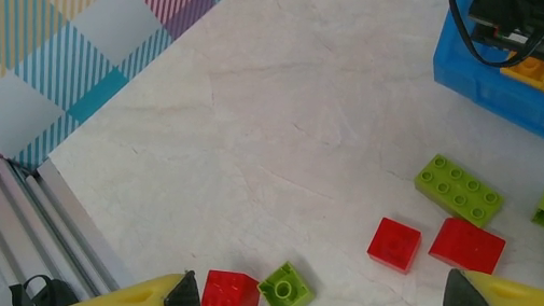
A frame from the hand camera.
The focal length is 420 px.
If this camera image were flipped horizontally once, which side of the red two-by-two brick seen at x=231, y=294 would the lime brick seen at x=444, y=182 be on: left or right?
left
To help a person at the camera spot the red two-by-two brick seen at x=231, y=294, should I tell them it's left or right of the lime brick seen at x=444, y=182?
left
